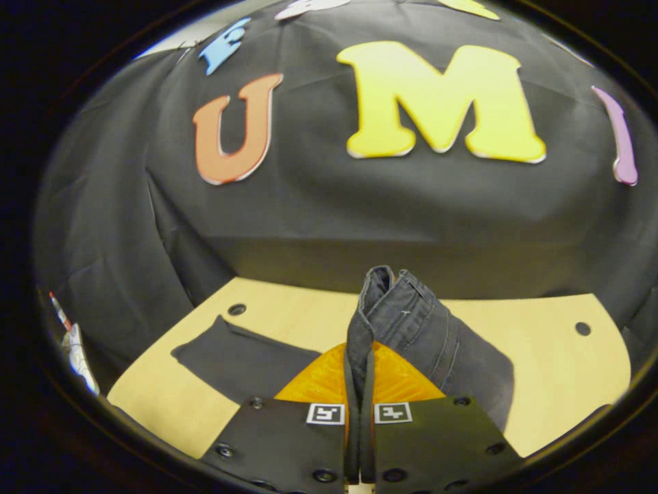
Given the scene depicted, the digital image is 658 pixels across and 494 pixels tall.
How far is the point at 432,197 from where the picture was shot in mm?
322

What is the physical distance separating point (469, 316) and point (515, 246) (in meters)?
0.193

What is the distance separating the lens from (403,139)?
0.302 metres

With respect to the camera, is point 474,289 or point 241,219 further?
point 241,219

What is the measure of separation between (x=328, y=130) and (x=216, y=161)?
0.309 m

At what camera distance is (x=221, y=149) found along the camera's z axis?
0.448 meters

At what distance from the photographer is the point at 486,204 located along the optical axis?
288 mm

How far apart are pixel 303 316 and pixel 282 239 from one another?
0.201 metres

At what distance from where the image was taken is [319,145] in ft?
1.179

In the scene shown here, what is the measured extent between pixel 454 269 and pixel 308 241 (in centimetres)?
30.6

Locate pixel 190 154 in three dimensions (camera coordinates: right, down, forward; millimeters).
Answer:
(-419, -306, 495)

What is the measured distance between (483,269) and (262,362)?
1.538 feet

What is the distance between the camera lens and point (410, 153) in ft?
1.011

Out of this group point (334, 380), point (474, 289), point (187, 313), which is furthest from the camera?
point (187, 313)

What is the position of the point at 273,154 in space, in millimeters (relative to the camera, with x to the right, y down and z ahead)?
(-119, -211, 402)

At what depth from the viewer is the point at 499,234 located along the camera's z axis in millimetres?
302

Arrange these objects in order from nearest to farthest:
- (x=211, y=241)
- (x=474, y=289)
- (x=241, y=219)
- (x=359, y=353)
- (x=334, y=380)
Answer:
1. (x=334, y=380)
2. (x=359, y=353)
3. (x=474, y=289)
4. (x=241, y=219)
5. (x=211, y=241)

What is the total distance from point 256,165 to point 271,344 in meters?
0.414

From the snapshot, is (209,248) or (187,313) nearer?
(209,248)

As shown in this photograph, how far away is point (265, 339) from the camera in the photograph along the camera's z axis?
0.391m

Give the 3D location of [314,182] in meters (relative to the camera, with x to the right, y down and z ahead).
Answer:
(-0.030, -0.137, 0.394)

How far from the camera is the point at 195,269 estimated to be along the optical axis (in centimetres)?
67.7

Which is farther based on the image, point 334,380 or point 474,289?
point 474,289
